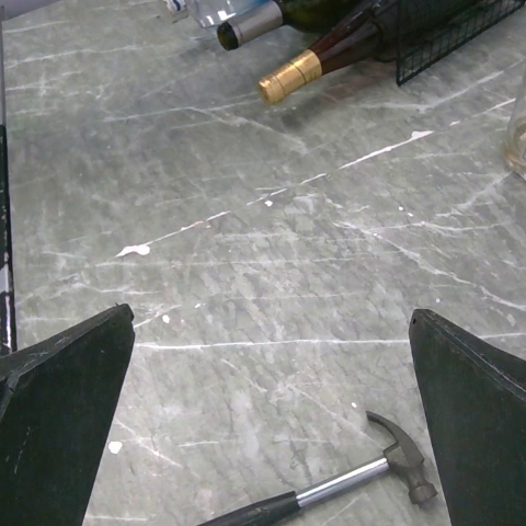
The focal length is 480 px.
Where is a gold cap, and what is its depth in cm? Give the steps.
Position in the image: (299, 71)
Endpoints: (261, 95), (318, 60)
Size in the image = √((318 - 261)² + (95 - 60)²) = 67 px
Actual size ≈ 6.8 cm
Distance from the camera = focal length × actual size / size in the image = 480 × 6.8 / 67 = 48.7 cm
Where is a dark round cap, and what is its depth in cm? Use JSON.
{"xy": [225, 30], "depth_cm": 49.6}
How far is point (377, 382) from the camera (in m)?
0.352
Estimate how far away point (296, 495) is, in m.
0.311
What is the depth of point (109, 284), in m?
0.434
